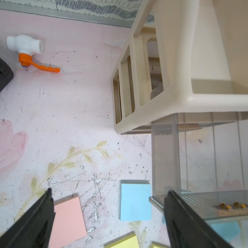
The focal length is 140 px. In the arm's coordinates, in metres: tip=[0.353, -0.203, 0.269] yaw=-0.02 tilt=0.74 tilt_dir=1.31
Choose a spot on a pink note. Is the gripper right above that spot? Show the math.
Pink note: at (68, 216)
Where the gripper would land: (87, 170)
Offset right in the image ~ -0.038 m
Offset up in the image ~ -0.088 m
Image right, in the arm's axes = (cos(yaw), sin(yaw)) = (cos(-0.02), sin(-0.02)) = (1.000, -0.020)
Image up, in the arm's axes = (-sin(yaw), cos(yaw)) = (0.020, 1.000)
Move = offset right * image right + offset up * image up = -0.038 * (1.000, -0.020) + (-0.088) * (0.020, 1.000) = (-0.040, -0.087) m
Target = tip + move = (0.353, -0.203) + (-0.040, -0.087) = (0.313, -0.290) m
Distance to move = sqrt((-0.040)**2 + (-0.087)**2) = 0.096 m
Lined up (within 0.02 m)? 0.096 >= 0.02, so no
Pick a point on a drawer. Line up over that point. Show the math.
Drawer: at (225, 201)
Where the gripper would land: (87, 170)
Offset right in the image ~ 0.170 m
Offset up in the image ~ -0.028 m
Image right, in the arm's axes = (cos(yaw), sin(yaw)) = (cos(-0.02), sin(-0.02)) = (1.000, -0.020)
Image up, in the arm's axes = (-sin(yaw), cos(yaw)) = (0.020, 1.000)
Move = offset right * image right + offset up * image up = 0.170 * (1.000, -0.020) + (-0.028) * (0.020, 1.000) = (0.169, -0.031) m
Target = tip + move = (0.353, -0.203) + (0.169, -0.031) = (0.522, -0.234) m
Distance to move = sqrt(0.169**2 + (-0.031)**2) = 0.172 m
Lined up before the move (within 0.02 m)? 0.172 >= 0.02, so no
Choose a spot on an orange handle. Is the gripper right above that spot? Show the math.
Orange handle: at (45, 68)
Where the gripper would land: (87, 170)
Offset right in the image ~ -0.112 m
Offset up in the image ~ 0.228 m
Image right, in the arm's axes = (cos(yaw), sin(yaw)) = (cos(-0.02), sin(-0.02)) = (1.000, -0.020)
Image up, in the arm's axes = (-sin(yaw), cos(yaw)) = (0.020, 1.000)
Move = offset right * image right + offset up * image up = -0.112 * (1.000, -0.020) + 0.228 * (0.020, 1.000) = (-0.107, 0.230) m
Target = tip + move = (0.353, -0.203) + (-0.107, 0.230) = (0.246, 0.027) m
Distance to move = sqrt((-0.107)**2 + 0.230**2) = 0.254 m
Lined up (within 0.02 m)? 0.254 >= 0.02, so no
